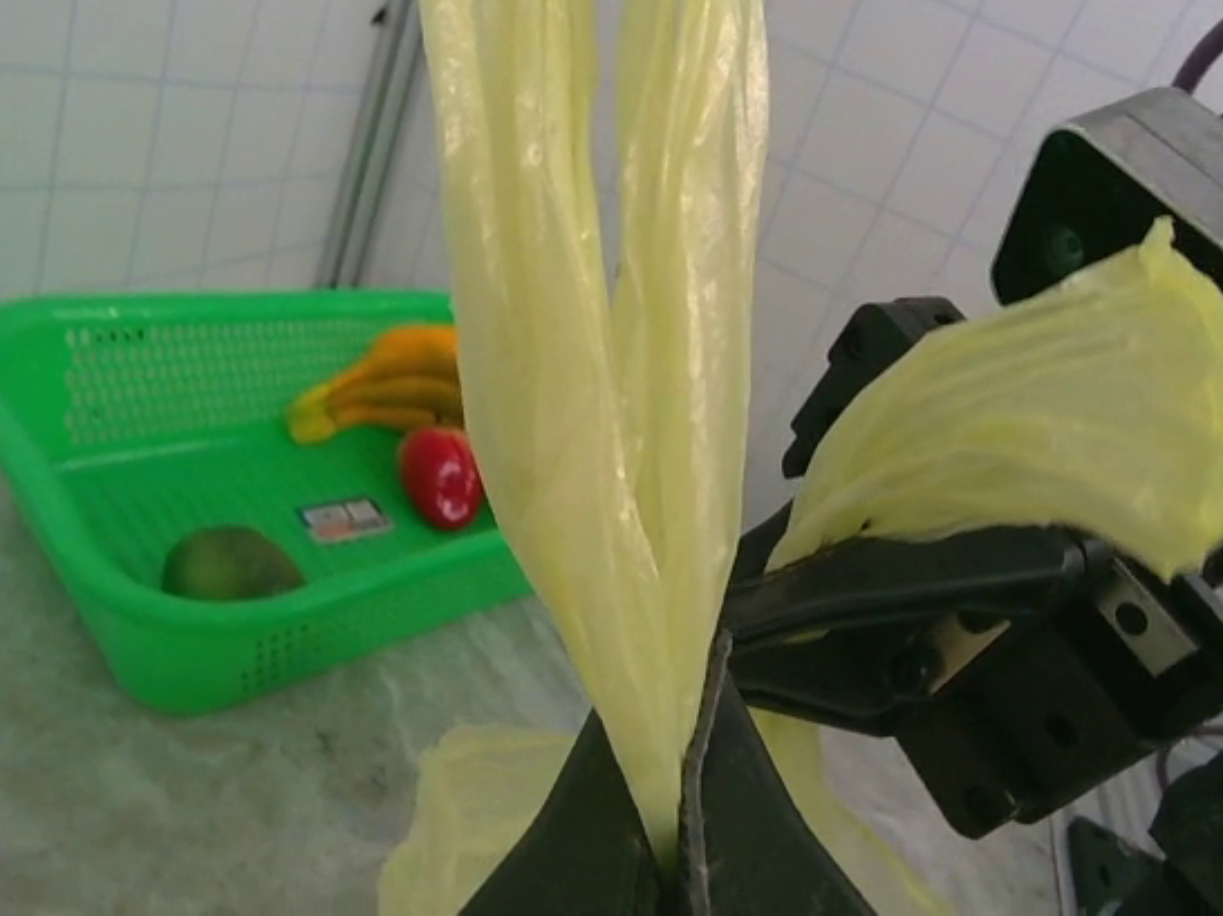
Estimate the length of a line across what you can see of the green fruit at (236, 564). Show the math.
Actual span ≈ 5.8 cm
Edges: (166, 564), (294, 564)
Span in the image = 294 − 166 = 128 px
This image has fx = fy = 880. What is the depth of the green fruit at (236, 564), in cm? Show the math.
Depth = focal length × actual span ÷ span in the image = 880 × 5.8 ÷ 128 = 39.9 cm
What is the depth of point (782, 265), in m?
0.753
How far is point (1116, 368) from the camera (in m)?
0.105
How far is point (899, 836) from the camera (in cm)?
50.5
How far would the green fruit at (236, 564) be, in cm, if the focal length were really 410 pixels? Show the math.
Depth = focal length × actual span ÷ span in the image = 410 × 5.8 ÷ 128 = 18.6 cm
